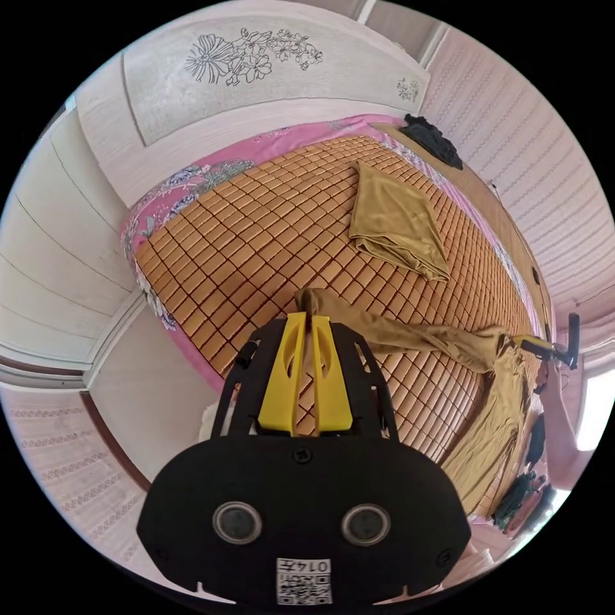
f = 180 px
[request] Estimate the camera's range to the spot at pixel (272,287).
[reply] 0.255m.
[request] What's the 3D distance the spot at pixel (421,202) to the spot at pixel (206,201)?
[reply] 0.511m.
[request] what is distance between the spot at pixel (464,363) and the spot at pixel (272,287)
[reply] 0.402m.
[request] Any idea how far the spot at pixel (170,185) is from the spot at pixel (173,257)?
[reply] 0.231m.
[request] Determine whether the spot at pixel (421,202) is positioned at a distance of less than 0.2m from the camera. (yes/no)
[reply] No.
